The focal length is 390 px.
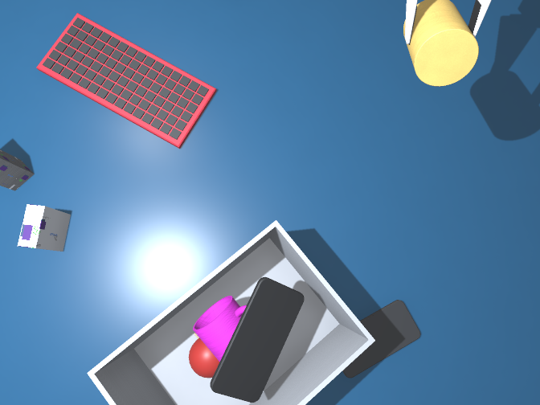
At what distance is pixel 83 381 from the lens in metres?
0.634

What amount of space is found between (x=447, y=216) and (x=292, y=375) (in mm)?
389

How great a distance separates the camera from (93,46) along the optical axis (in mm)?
721

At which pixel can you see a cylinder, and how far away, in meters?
(441, 43), 0.321 meters

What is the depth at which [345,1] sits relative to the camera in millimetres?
783

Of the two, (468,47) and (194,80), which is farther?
(194,80)

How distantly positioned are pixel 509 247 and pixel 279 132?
0.463 metres

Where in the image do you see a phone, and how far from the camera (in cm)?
(257, 341), 52.2 cm

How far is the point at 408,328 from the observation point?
2.186 feet

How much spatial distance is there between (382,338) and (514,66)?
58.8 cm

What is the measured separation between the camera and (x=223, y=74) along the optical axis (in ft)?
2.434

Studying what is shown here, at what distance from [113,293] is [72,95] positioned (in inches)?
14.51

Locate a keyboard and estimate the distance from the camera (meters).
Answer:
(128,79), 0.712 meters

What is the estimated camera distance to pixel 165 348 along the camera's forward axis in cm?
64.6

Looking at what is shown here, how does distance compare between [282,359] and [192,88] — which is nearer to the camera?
[282,359]

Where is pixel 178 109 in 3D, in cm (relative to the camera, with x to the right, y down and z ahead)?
(-16.4, -16.7, 70.7)

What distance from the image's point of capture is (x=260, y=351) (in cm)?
52.5

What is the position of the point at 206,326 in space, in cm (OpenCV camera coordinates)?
(-8.6, 16.8, 53.2)

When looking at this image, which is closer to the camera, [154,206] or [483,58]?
[154,206]

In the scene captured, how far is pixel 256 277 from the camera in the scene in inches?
26.54
